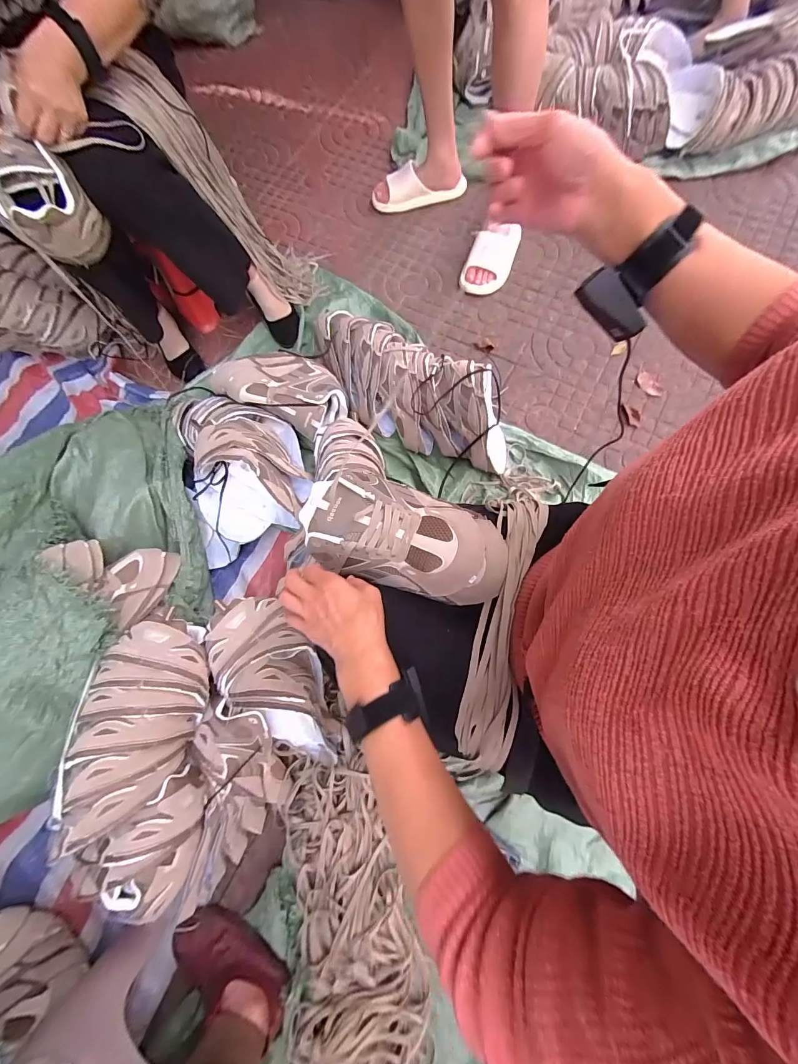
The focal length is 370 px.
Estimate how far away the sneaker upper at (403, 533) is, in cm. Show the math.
Opposite edges: (300, 510), (506, 567)
Physical span ≈ 26.5 cm
Span in the image = √((506 - 300)² + (567 - 510)²) = 214 px
Depth = focal length · physical span / span in the image = 370 · 26.5 / 214 = 45.8 cm
